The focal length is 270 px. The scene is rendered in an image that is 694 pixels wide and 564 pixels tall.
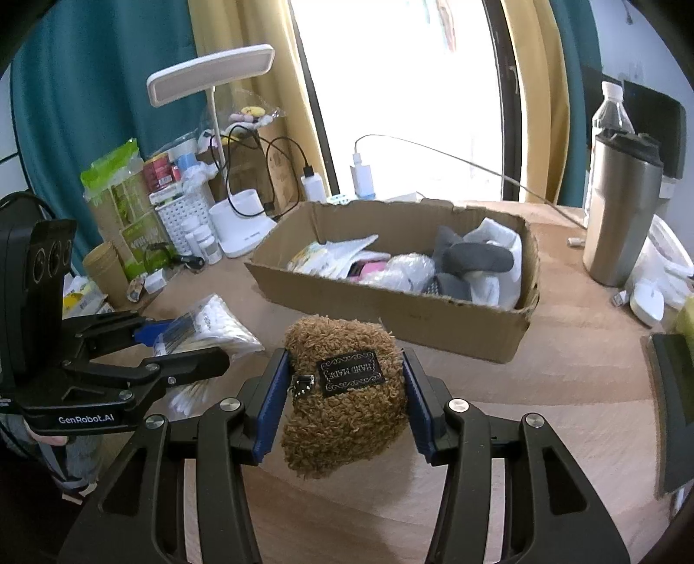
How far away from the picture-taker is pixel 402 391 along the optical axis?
96mm

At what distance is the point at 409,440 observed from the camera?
0.156 meters

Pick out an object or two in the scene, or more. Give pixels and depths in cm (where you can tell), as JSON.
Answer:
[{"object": "plush", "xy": [342, 386], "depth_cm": 9.6}, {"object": "table", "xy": [563, 390]}, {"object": "box", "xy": [391, 312], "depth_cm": 19.6}]

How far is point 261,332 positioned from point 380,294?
0.146 meters

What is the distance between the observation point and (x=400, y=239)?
293mm

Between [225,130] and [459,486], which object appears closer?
[459,486]

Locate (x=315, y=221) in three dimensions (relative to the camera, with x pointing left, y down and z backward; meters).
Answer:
(0.034, -0.081, -0.337)

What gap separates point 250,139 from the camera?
388 mm

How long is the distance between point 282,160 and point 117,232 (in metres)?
0.367

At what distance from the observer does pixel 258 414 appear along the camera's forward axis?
0.074 m

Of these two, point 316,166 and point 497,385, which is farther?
point 316,166

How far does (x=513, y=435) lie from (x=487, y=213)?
21.7 cm

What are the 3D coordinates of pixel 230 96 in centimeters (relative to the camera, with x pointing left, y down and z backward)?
(23.5, -39.3, -42.6)

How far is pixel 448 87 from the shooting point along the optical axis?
94.7 cm

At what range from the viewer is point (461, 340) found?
0.181m

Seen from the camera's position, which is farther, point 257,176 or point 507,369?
point 257,176

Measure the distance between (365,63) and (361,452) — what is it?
4.520 feet

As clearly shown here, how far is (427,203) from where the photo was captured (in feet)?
0.834
